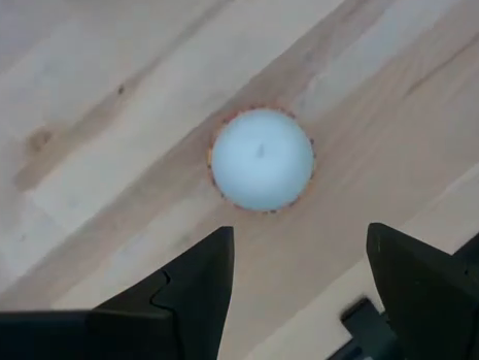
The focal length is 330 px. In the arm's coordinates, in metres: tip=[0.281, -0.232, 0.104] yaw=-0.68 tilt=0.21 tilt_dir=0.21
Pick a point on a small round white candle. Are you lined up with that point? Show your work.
Small round white candle: pixel (261, 165)
Spot straight below the gripper: (266, 186)
Offset right in the image ≈ -0.003 m
Offset up in the image ≈ 0.012 m
Image right, in the arm's axes = (cos(yaw), sin(yaw)) = (cos(-0.68), sin(-0.68)) = (0.778, -0.629)
Image up, in the arm's axes = (-sin(yaw), cos(yaw)) = (0.629, 0.778)
Move = offset right × image right + offset up × image up = -0.003 × (0.778, -0.629) + 0.012 × (0.629, 0.778) = (0.005, 0.011) m
New position = tip + move = (0.281, -0.232) + (0.005, 0.011) = (0.286, -0.221) m
Length of the move = √(0.005² + 0.011²) = 0.012 m
Lined up (within 0.02 m)? 0.012 < 0.02, so yes
